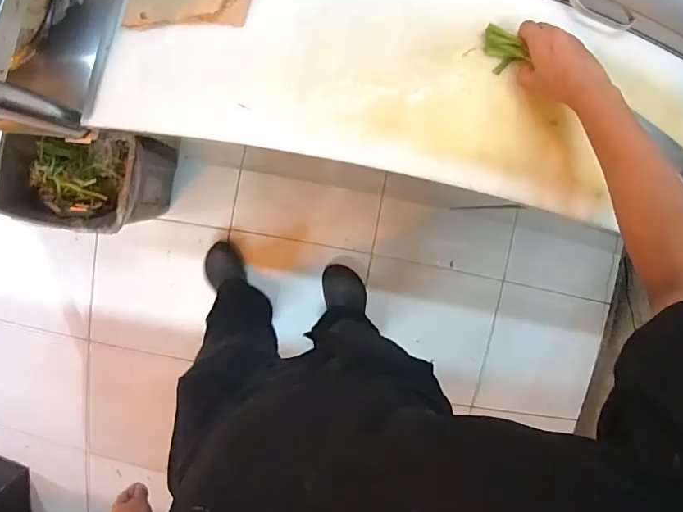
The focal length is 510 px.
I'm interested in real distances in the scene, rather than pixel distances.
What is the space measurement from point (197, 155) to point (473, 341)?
3.066 feet

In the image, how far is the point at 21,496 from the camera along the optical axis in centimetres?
122.0

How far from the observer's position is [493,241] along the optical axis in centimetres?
136.7

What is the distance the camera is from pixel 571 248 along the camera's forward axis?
1275 millimetres

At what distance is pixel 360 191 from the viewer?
1.33 meters

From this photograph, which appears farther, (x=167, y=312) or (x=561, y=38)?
(x=167, y=312)

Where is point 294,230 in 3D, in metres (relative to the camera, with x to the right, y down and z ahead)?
(-0.123, -0.069, 1.342)

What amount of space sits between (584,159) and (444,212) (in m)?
0.79

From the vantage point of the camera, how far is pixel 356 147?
55.1cm

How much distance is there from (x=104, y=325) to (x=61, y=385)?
0.836 feet

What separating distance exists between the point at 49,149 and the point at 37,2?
1.604 feet

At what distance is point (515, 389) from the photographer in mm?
1444

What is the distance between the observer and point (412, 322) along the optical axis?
1400 mm

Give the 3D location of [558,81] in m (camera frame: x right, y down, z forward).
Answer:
(0.223, -0.184, 0.467)

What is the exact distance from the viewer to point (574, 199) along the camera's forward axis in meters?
0.57

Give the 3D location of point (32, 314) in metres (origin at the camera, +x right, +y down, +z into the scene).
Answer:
(-0.928, 0.157, 1.310)

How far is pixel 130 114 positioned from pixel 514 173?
1.467 ft

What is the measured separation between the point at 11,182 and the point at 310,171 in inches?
29.43

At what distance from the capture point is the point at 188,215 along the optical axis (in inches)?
52.19
